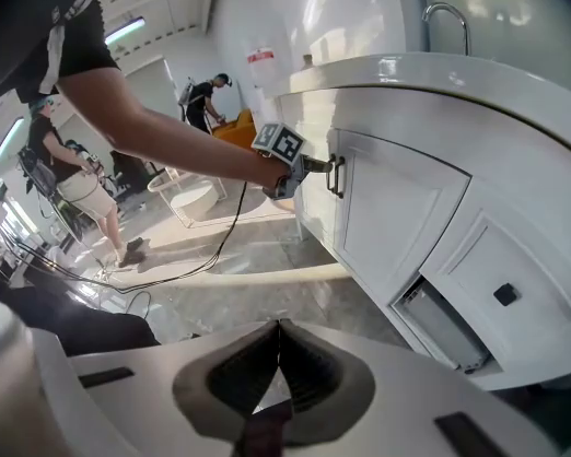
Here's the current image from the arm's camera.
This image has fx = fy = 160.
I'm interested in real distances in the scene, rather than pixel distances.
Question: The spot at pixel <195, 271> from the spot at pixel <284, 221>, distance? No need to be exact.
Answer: 71 centimetres

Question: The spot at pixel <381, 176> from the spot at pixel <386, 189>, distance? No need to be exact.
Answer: 3 centimetres

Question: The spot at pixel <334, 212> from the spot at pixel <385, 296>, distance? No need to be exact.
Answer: 32 centimetres

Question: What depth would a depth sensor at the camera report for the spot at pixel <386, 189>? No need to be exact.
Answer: 31 centimetres

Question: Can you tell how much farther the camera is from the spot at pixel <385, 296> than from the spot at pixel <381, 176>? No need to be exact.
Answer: 13 centimetres

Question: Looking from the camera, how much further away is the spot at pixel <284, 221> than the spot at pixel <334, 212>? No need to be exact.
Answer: 64 centimetres

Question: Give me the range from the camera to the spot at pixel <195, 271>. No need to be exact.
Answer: 98 centimetres

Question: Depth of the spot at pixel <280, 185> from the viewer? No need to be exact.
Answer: 37 centimetres

